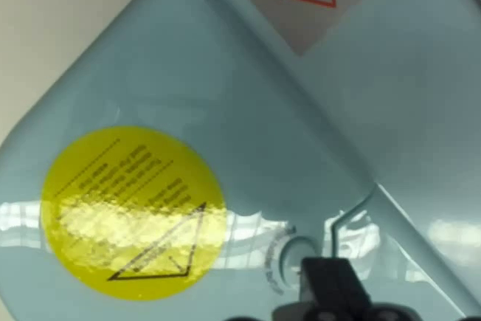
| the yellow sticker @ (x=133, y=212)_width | 2.6 in. |
